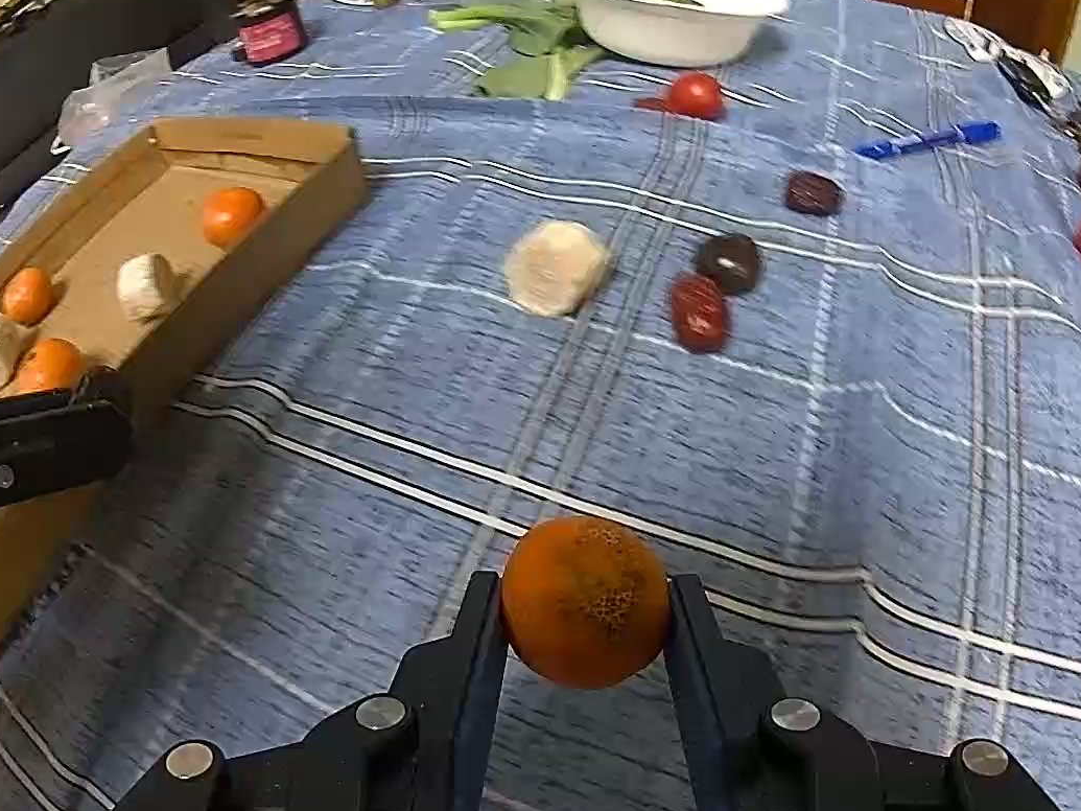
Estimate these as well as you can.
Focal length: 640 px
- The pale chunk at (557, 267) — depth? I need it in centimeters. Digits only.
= 22.3
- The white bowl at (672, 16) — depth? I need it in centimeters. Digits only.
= 31.5
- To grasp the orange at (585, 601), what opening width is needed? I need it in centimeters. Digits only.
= 2.9
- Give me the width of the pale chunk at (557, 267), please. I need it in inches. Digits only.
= 1.6
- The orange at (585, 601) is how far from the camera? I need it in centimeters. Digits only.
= 10.5
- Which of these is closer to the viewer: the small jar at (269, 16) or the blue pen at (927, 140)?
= blue pen
